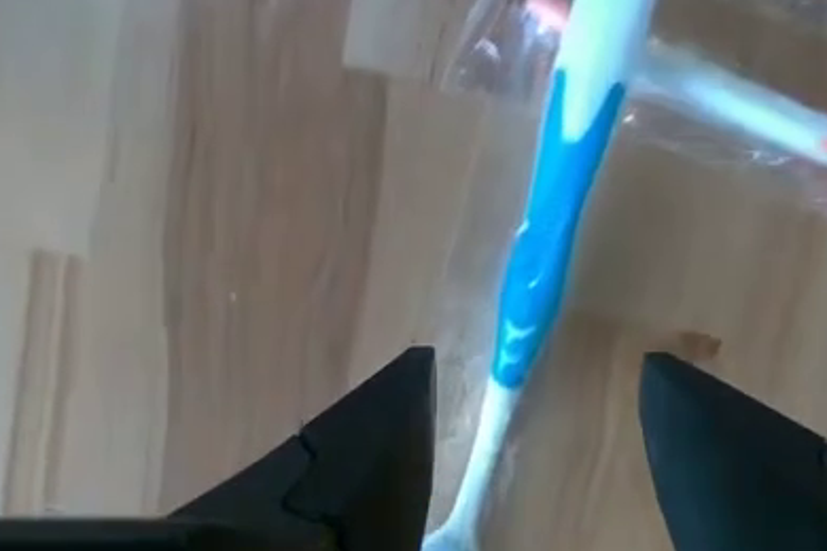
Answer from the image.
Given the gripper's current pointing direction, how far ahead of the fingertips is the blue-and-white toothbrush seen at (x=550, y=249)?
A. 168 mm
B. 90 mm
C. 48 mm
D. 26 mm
D.

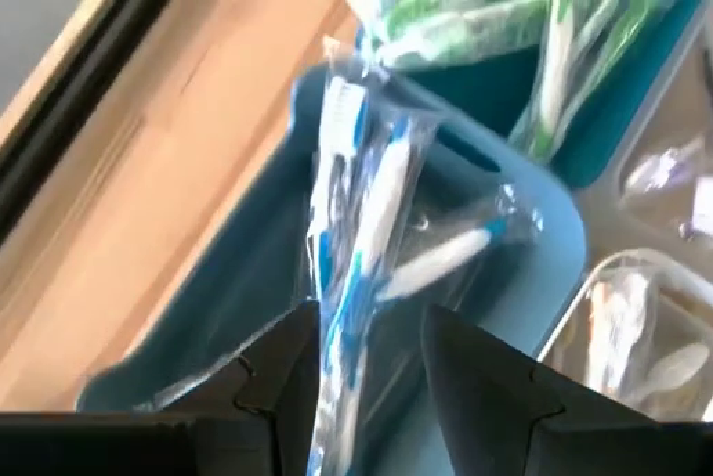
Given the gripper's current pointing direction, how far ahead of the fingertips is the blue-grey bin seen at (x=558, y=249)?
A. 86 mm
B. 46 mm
A.

